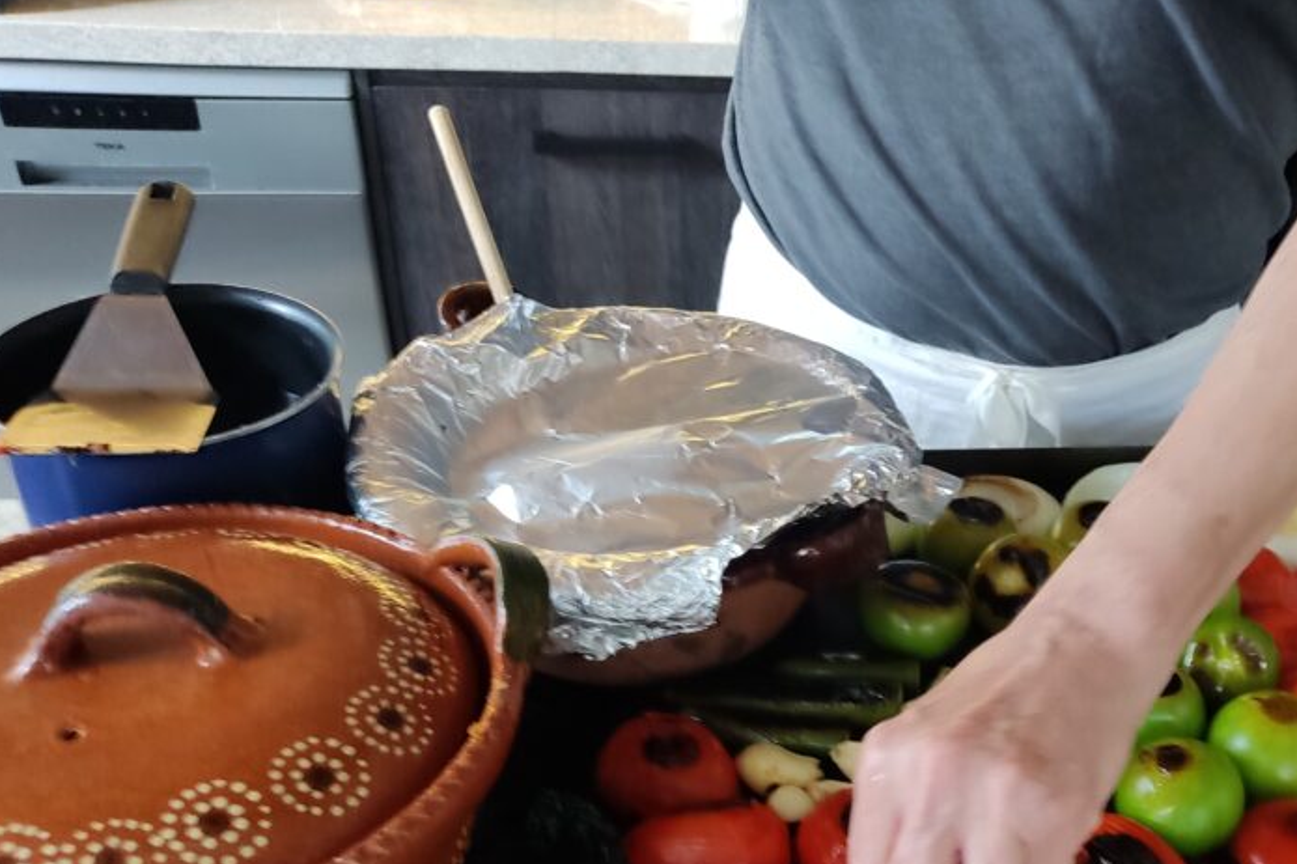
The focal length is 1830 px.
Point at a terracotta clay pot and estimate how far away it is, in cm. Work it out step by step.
Position in the image: (743, 579)
Endpoints: (437, 316), (792, 616)
Apparent span = √((792 − 437)² + (616 − 316)²) = 465 px
Physical span ≈ 20.6 cm
Distance from the camera = focal length × physical span ÷ apparent span = 1830 × 20.6 ÷ 465 = 81.1 cm
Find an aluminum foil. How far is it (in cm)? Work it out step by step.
Position in the image: (626, 450)
Endpoints: (357, 450), (947, 480)
Apparent span = √((947 − 357)² + (480 − 450)²) = 591 px
Physical span ≈ 27.6 cm
Distance from the camera = focal length × physical span ÷ apparent span = 1830 × 27.6 ÷ 591 = 85.5 cm
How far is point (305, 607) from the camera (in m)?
0.671
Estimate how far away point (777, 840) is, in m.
0.763
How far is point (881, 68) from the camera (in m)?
1.011
